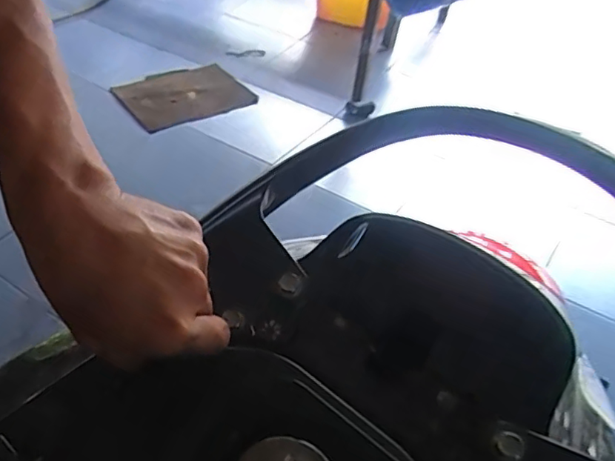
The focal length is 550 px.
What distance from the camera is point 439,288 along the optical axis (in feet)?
1.163

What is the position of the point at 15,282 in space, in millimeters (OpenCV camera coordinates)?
(-762, 133, 1335)

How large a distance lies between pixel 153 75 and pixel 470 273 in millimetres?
2221

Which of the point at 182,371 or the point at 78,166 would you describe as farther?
the point at 182,371

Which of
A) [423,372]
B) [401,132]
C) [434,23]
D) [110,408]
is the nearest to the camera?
[110,408]

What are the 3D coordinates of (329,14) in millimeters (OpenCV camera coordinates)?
(78, -994, 2737)

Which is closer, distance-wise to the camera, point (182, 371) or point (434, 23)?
point (182, 371)

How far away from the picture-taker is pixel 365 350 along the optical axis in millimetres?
338

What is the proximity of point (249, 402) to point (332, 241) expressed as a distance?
0.406ft

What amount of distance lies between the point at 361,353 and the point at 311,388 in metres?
0.053

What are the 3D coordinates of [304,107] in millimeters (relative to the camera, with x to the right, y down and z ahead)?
(-28, -460, 2179)

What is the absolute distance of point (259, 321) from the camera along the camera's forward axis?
1.100ft

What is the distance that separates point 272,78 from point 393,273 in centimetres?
210.7

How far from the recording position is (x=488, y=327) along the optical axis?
34.0 centimetres

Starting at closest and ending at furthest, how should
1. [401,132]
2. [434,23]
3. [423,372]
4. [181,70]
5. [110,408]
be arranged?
[110,408]
[423,372]
[401,132]
[181,70]
[434,23]

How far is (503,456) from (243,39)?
268.4cm

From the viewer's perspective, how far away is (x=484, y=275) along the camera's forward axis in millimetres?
354

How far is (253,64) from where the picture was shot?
245.3 centimetres

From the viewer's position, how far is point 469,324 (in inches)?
13.48

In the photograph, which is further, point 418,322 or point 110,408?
point 418,322

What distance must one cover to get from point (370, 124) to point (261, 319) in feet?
0.495

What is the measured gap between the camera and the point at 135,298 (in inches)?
9.53

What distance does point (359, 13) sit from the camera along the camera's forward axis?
252.6 centimetres
